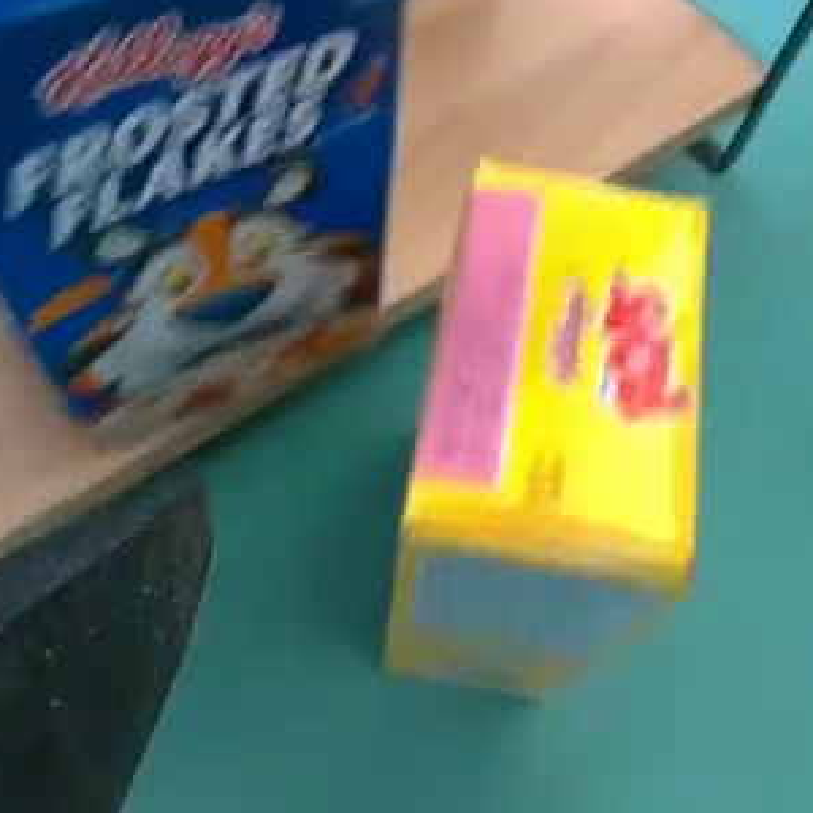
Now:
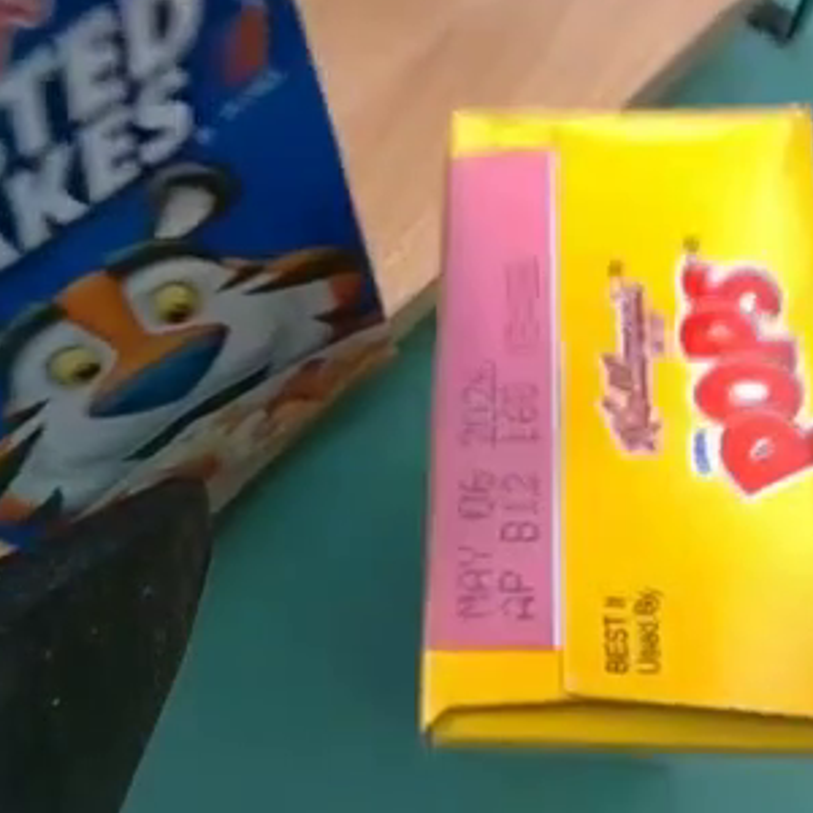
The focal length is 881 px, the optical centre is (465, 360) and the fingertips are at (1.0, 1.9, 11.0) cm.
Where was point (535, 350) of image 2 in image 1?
[512, 312]
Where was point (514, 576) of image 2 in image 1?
[478, 441]
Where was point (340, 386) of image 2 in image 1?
[333, 357]
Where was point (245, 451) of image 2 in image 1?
[254, 387]
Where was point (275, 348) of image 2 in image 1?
[304, 304]
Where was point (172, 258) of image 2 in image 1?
[267, 217]
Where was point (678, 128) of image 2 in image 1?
[623, 198]
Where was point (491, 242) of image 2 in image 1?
[491, 245]
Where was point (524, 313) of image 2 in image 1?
[507, 291]
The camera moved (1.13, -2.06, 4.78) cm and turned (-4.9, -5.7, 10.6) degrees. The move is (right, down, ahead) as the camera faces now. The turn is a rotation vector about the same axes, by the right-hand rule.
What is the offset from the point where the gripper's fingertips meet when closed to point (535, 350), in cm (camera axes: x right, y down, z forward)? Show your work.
Same point in image 1: (512, 312)
Lens distortion: small
With the camera's turn undone = (512, 312) rotated by (4.9, 5.7, -10.6) degrees = (584, 219)
Parallax in y = 219 - 350 = -131 px
Pixels from centre = 219 - 360 = -141 px
Depth = (focal length * move down - pixels from centre * move ahead) / parallax = (881 * (-2.06) - (-141) * 4.78) / (-131) = (-1814.86 - (-673.98)) / (-131) = -1140.88 / (-131) = 8.7 cm
Right of the camera = (x - centre x) * depth / focal length = (535 - 465) * 8.7 / 881 = 0.7 cm
Down from the camera = (y - centre y) * depth / focal length = (350 - 360) * 8.7 / 881 = -0.1 cm
From the fingertips = (right, down, depth) - fingertips = (0.7, -0.1, 8.7) - (1.0, 1.9, 11.0) = (-0.3, -2.0, -2.3) cm
If I closed now, would that point be between the fingertips? no
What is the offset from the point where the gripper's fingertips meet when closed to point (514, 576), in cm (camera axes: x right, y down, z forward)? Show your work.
Same point in image 1: (478, 441)
Lens distortion: small
With the camera's turn undone = (478, 441) rotated by (4.9, 5.7, -10.6) degrees = (573, 354)
Parallax in y = 354 - 576 = -222 px
Pixels from centre = 354 - 360 = -6 px
Depth = (focal length * move down - pixels from centre * move ahead) / parallax = (881 * (-2.06) - (-6) * 4.78) / (-222) = (-1814.86 - (-28.68)) / (-222) = -1786.18 / (-222) = 8.0 cm
Right of the camera = (x - centre x) * depth / focal length = (514 - 465) * 8.0 / 881 = 0.4 cm
Down from the camera = (y - centre y) * depth / focal length = (576 - 360) * 8.0 / 881 = 2.0 cm
From the fingertips = (right, down, depth) - fingertips = (0.4, 2.0, 8.0) - (1.0, 1.9, 11.0) = (-0.6, 0.1, -3.0) cm
If I closed now, would that point be between the fingertips? maybe
